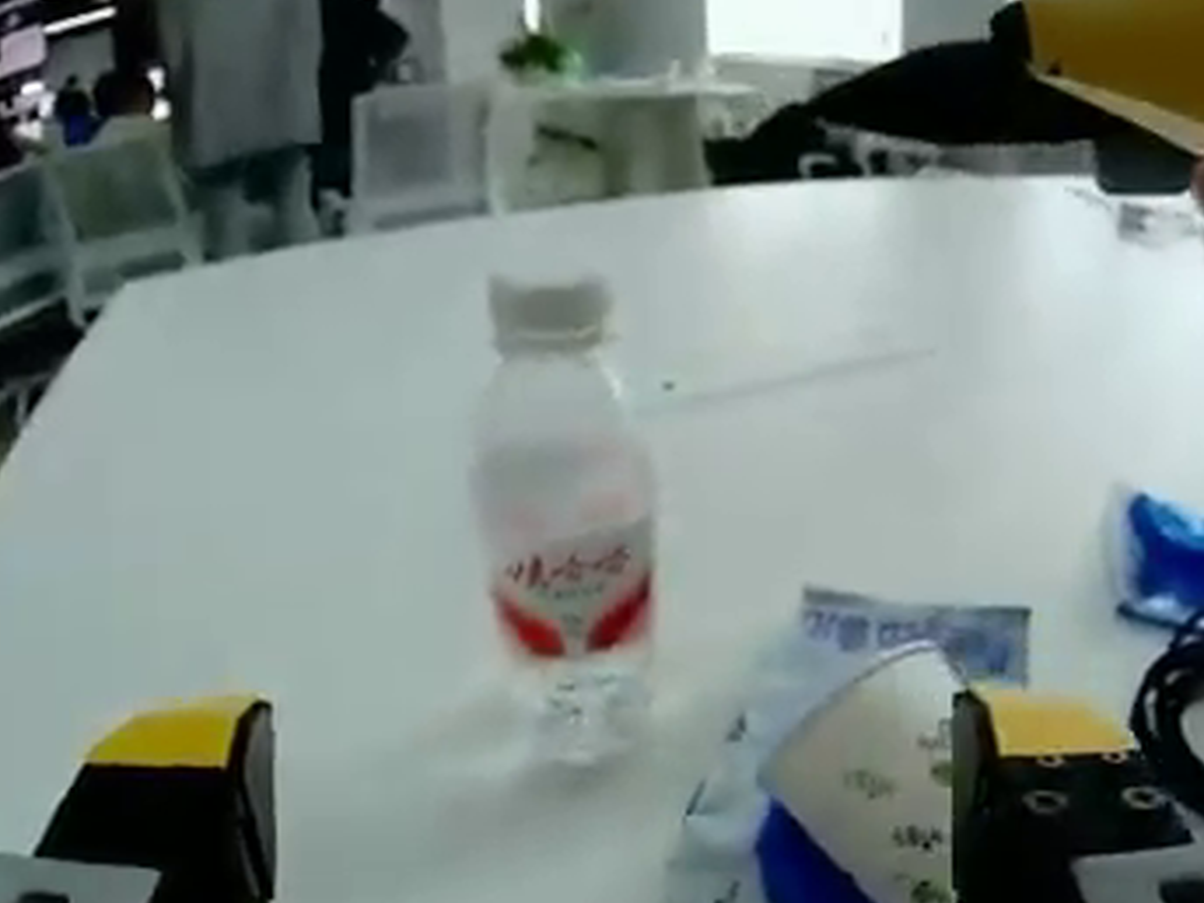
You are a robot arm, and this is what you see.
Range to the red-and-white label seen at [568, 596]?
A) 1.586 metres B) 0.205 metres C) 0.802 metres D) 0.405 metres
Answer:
B
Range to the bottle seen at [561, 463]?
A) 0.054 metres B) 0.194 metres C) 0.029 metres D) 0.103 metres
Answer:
B
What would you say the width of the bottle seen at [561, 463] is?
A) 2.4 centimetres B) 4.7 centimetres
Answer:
B
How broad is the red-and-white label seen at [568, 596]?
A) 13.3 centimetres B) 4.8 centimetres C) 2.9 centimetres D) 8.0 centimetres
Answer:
B
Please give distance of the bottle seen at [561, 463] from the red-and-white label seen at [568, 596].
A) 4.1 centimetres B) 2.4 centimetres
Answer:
A
